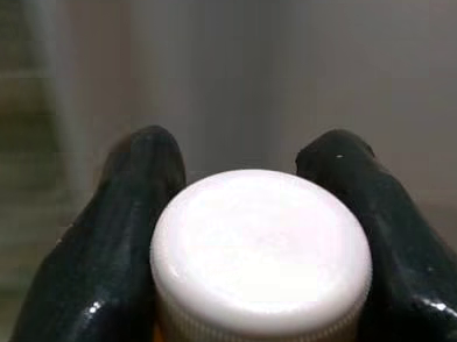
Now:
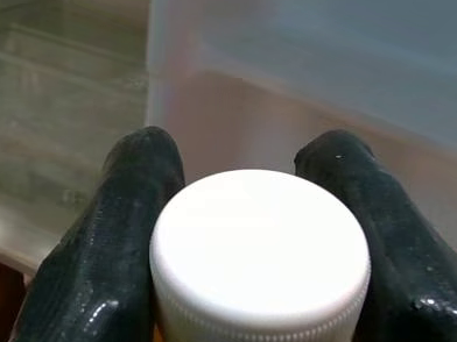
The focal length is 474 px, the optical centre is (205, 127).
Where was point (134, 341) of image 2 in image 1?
on the gripper
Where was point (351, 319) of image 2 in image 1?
on the gripper
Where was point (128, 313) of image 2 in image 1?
on the gripper
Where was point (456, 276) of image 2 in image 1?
on the gripper
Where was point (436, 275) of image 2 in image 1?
on the gripper
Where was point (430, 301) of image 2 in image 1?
on the gripper
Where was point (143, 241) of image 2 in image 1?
on the gripper
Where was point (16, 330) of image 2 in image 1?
on the gripper
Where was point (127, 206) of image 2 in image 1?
on the gripper
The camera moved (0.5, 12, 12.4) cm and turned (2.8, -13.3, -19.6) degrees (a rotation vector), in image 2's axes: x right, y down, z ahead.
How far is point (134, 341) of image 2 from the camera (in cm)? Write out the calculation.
In image 1: it moves with the camera, so can't triangulate
Depth ≈ 5.7 cm
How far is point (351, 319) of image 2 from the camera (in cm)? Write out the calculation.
In image 1: it moves with the camera, so can't triangulate
Depth ≈ 5.8 cm
